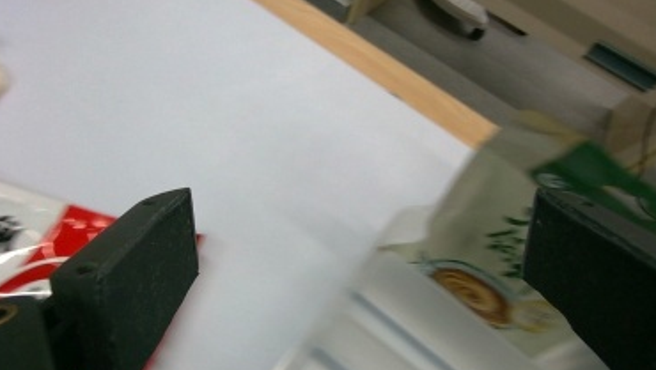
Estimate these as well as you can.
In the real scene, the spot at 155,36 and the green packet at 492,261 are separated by 36.8 cm, point to point.
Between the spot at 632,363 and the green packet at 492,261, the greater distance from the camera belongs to the green packet at 492,261.
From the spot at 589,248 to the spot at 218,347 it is 22.4 cm.
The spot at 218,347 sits 24.2 cm from the camera.
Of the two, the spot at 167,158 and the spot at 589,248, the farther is the spot at 167,158.
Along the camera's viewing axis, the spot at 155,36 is 38.3 cm out.
